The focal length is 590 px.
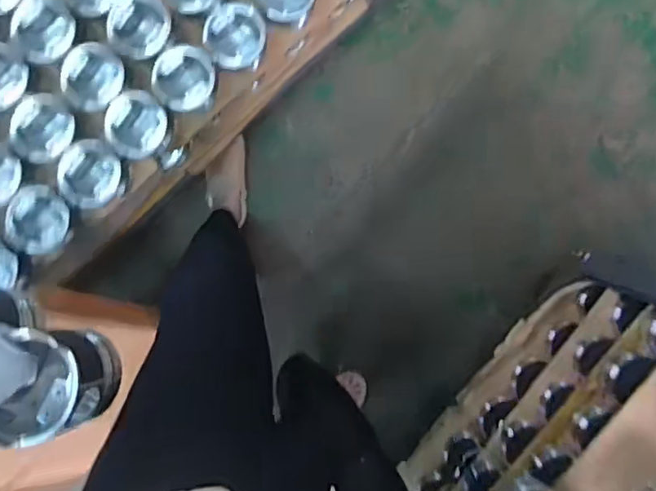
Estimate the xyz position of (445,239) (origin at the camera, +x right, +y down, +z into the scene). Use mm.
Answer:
(290, -20, 1465)

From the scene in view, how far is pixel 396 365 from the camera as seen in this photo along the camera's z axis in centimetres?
144.1

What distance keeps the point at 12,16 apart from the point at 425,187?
94.9 cm

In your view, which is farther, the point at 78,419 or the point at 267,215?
the point at 267,215

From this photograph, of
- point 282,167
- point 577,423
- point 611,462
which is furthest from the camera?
point 282,167

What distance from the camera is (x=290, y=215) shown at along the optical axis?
138.2cm

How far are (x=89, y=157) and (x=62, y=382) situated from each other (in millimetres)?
522

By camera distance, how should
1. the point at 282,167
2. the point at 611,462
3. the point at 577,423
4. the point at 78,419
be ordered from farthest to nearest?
the point at 282,167, the point at 577,423, the point at 611,462, the point at 78,419

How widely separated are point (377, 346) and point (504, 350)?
32.1 centimetres

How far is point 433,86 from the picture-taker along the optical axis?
57.28 inches

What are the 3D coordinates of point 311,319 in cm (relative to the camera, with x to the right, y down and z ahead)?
(-4.0, 16.7, 139.4)

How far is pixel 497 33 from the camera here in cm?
138.3

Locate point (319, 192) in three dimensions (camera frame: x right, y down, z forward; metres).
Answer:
(-0.021, -0.129, 1.395)

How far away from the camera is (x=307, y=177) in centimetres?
138.2

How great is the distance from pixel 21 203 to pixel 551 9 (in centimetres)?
123.7

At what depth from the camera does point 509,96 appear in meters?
1.422

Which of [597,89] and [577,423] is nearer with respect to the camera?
[577,423]

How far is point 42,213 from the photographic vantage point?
3.185 ft

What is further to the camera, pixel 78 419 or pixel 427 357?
pixel 427 357

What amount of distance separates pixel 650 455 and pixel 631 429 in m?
0.041

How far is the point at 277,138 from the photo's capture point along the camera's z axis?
1334mm

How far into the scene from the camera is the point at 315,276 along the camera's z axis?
4.618ft

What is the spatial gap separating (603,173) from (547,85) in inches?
10.06
